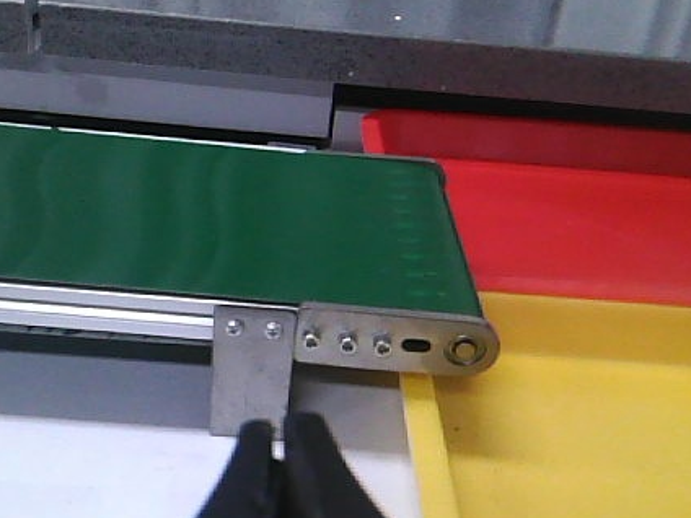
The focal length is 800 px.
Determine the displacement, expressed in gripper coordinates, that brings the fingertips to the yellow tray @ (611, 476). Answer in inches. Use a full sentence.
You'd move 5.4 inches to the right, 5.3 inches down and 7.6 inches forward.

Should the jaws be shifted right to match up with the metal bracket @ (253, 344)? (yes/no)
no

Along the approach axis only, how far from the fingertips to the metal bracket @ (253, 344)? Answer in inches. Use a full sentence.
The forward distance from the fingertips along the gripper's axis to the metal bracket @ (253, 344) is 7.7 inches.

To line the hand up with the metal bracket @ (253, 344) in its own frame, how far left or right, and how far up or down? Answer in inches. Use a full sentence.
The gripper should go 0.5 inches to the left and 3.0 inches down.

